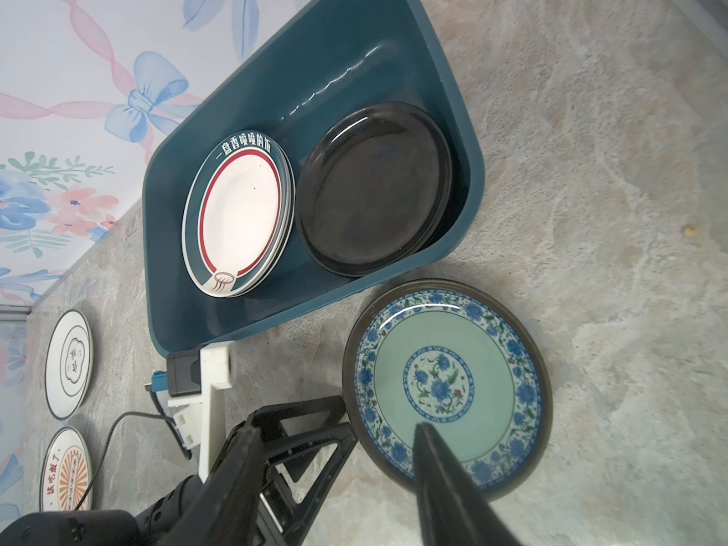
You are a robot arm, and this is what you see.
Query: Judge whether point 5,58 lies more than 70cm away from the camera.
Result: No.
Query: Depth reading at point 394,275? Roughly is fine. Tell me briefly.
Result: Depth: 21cm.
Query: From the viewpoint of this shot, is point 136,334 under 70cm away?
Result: Yes.
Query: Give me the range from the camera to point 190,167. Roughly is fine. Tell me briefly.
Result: 38cm from the camera.
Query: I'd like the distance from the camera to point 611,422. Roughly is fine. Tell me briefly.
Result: About 21cm from the camera.
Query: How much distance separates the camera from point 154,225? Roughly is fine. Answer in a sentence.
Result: Point 154,225 sits about 35cm away.
